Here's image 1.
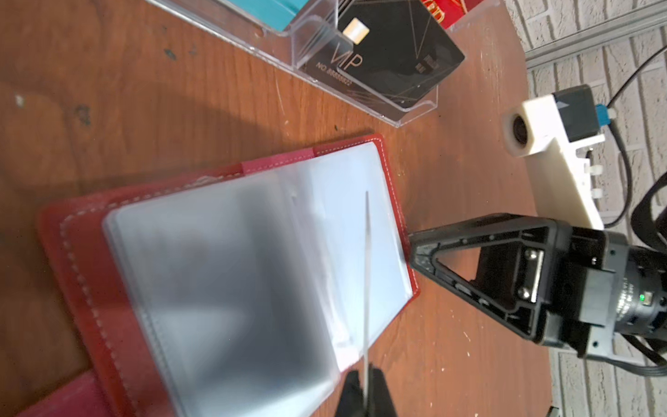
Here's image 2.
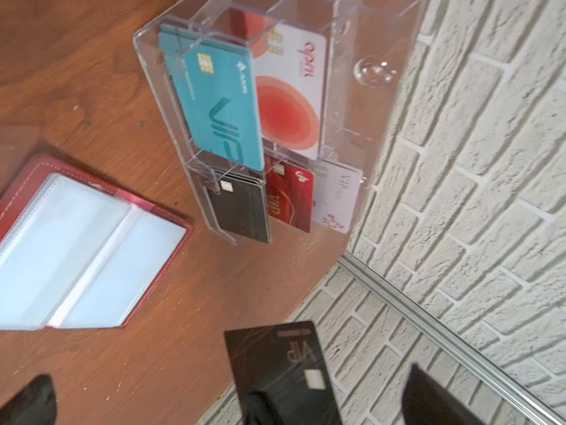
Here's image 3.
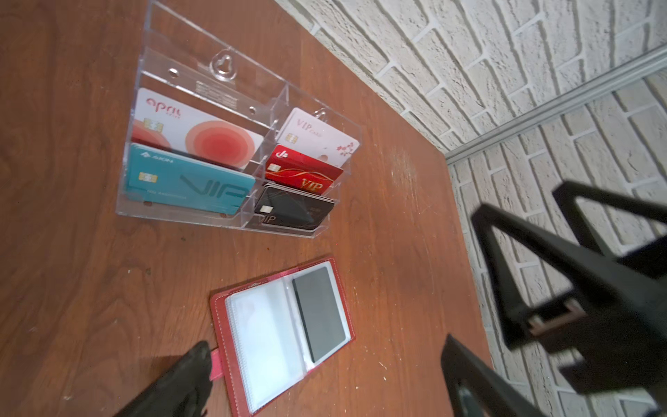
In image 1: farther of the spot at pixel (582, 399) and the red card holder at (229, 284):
The spot at pixel (582, 399).
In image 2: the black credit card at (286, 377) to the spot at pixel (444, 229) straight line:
59.1cm.
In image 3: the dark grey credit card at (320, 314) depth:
27.0cm.
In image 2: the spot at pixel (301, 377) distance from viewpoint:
20.0cm.
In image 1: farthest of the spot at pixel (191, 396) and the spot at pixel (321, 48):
The spot at pixel (321, 48).
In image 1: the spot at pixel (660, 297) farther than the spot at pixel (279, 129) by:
2.4cm.
